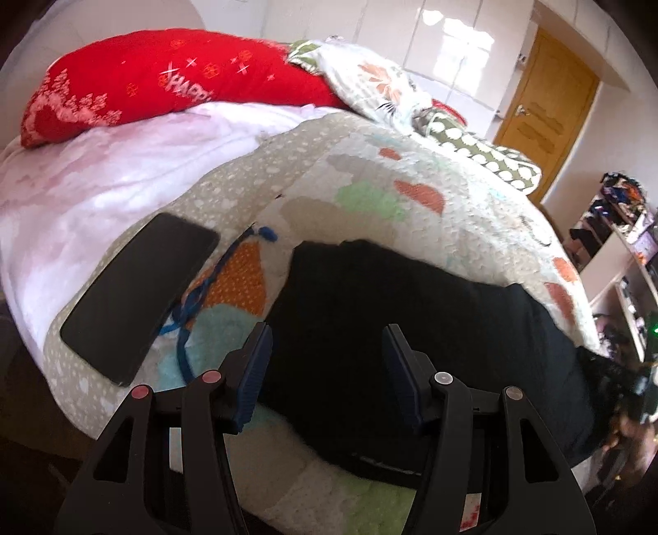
### Range to the patterned quilt @ (411, 198)? Answer in a sentence.
The range from the camera to the patterned quilt @ (411, 198) is 351 mm.

### What's the distance to the red pillow @ (177, 82) from the camera position? Tell me briefly.
The red pillow @ (177, 82) is at a depth of 377 mm.

### Estimate depth: the blue lanyard @ (195, 300). Answer in a sentence.
Along the camera's viewing axis, the blue lanyard @ (195, 300) is 168 mm out.

### Determine whether point (311, 161) is located at a distance greater than 500 mm from the camera. Reply YES or NO.
NO

### How distant is the patterned quilt @ (411, 198) from the black pants @ (411, 329)? Answer in a sentence.
Measured point to point, the black pants @ (411, 329) and the patterned quilt @ (411, 198) are 247 mm apart.

### Which is nearer to the camera, would you say: the black pants @ (411, 329) or point (437, 159)? Answer in a sentence.
When the black pants @ (411, 329) and point (437, 159) are compared by distance to the camera, the closer is the black pants @ (411, 329).

### Say the depth of the black phone @ (140, 296). Answer in a sentence.
The black phone @ (140, 296) lies at roughly 152 mm from the camera.

